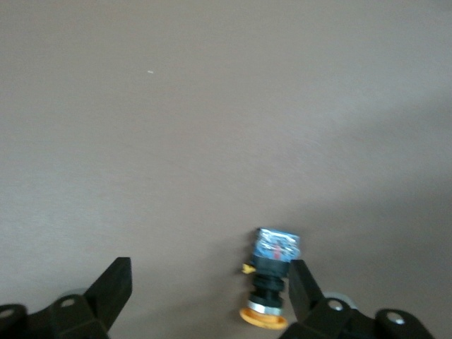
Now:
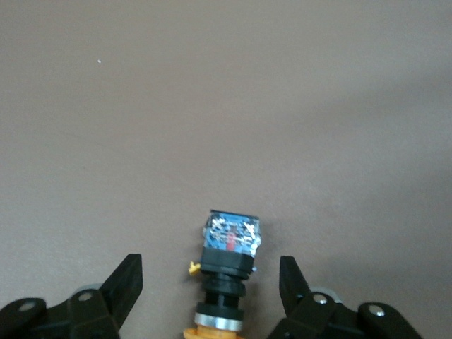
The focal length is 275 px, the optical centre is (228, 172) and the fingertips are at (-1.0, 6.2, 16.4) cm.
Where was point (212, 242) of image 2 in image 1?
[263, 252]
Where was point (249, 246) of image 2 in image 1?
[291, 256]
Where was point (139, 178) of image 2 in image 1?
[197, 189]
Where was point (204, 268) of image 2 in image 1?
[256, 271]
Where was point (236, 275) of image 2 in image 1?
[280, 277]
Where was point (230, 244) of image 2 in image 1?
[277, 254]
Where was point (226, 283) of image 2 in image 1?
[272, 282]
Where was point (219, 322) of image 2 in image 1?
[266, 309]
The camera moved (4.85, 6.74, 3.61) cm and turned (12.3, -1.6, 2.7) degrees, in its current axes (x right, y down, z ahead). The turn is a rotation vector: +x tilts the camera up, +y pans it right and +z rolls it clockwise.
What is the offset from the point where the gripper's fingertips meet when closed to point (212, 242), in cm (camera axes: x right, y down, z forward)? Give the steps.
Match in image 1: (263, 252)
Lens distortion: small
Corrected for the turn = (263, 252) rotated by (-12.3, 1.6, -2.7) degrees = (280, 320)
Shift in y = 320 - 242 = 78 px
Pixels from centre = 320 - 172 = 148 px
Depth = (focal length · move down - pixels from centre · move ahead) / shift = (275 · 6.74 - 148 · 3.61) / 78 = (1853.5 - 534.28) / 78 = 1319.22 / 78 = 16.9 cm
Right of the camera = (x - centre x) · depth / focal length = (212 - 228) · 16.9 / 275 = -1.0 cm
Down from the camera = (y - centre y) · depth / focal length = (242 - 172) · 16.9 / 275 = 4.3 cm
Offset = (right, down, depth) - fingertips = (-1.0, 4.3, 16.9) - (-1.0, 6.2, 16.4) = (0.0, -1.9, 0.5) cm
If I closed now, would that point be between the fingertips? no
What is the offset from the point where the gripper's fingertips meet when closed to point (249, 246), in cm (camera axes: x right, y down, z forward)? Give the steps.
Match in image 1: (291, 256)
Lens distortion: small
Corrected for the turn = (291, 256) rotated by (-12.3, 1.6, -2.7) degrees = (311, 323)
Shift in y = 323 - 246 = 77 px
Pixels from centre = 323 - 172 = 151 px
Depth = (focal length · move down - pixels from centre · move ahead) / shift = (275 · 6.74 - 151 · 3.61) / 77 = (1853.5 - 545.11) / 77 = 1308.39 / 77 = 17.0 cm
Right of the camera = (x - centre x) · depth / focal length = (249 - 228) · 17.0 / 275 = 1.3 cm
Down from the camera = (y - centre y) · depth / focal length = (246 - 172) · 17.0 / 275 = 4.6 cm
Offset = (right, down, depth) - fingertips = (1.3, 4.6, 17.0) - (-1.0, 6.2, 16.4) = (2.3, -1.6, 0.6) cm
If I closed now, would that point be between the fingertips? maybe
